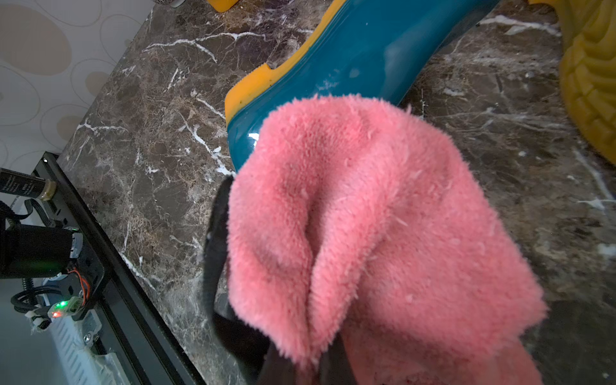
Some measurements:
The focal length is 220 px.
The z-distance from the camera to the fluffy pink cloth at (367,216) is 7 centimeters.
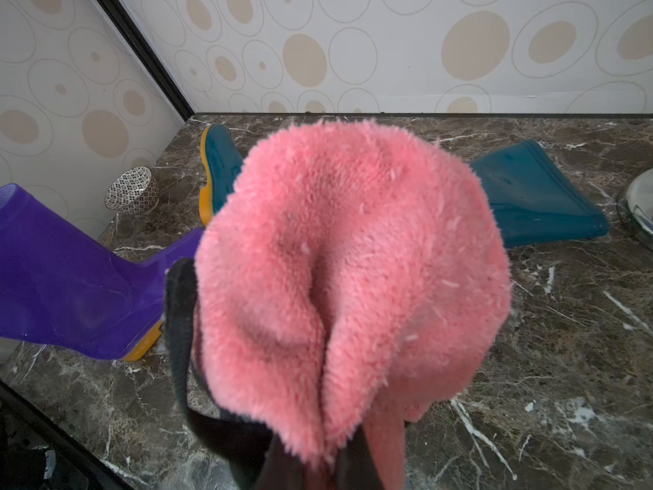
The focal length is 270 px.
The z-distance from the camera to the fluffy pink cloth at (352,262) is 7 centimeters.
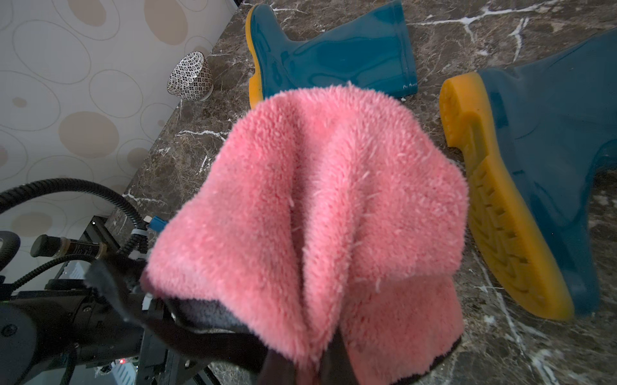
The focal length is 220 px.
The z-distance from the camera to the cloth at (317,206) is 8 centimeters.
